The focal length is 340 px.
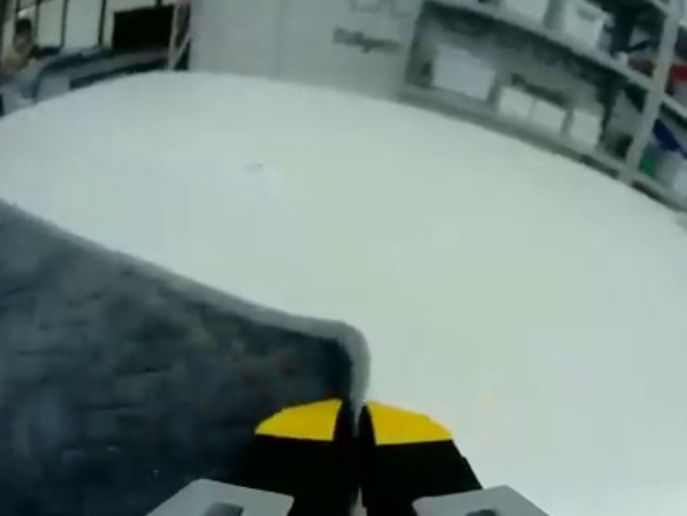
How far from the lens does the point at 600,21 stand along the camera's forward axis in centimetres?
109.2

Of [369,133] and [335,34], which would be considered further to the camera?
[335,34]

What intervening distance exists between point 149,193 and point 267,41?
246.5 centimetres

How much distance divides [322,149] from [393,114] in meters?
0.320

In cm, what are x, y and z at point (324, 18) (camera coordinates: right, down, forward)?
(-14.0, -167.8, 198.9)

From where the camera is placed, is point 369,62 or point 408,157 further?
point 369,62

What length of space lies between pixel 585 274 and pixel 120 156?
455 millimetres

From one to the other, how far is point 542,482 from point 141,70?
9.212 ft

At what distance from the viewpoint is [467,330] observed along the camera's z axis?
0.173 meters

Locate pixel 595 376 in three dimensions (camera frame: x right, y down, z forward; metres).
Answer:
(0.146, 0.070, 0.152)

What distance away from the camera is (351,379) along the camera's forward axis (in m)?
0.131

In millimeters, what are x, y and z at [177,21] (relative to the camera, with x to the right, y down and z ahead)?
(-1247, -1739, 1881)

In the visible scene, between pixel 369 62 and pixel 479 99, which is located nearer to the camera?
pixel 479 99

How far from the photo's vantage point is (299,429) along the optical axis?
92 mm

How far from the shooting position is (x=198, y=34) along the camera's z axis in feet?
6.851

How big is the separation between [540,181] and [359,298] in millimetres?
414

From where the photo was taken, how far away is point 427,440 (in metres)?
0.087

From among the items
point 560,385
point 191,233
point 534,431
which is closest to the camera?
point 534,431

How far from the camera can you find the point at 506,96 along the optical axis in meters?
1.733

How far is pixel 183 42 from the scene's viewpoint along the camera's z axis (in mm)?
1989

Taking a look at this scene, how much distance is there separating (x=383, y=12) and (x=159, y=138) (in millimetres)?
2252

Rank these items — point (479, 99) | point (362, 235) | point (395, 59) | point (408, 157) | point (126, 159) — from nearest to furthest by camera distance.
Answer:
point (362, 235)
point (126, 159)
point (408, 157)
point (479, 99)
point (395, 59)

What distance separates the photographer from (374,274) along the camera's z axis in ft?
0.655
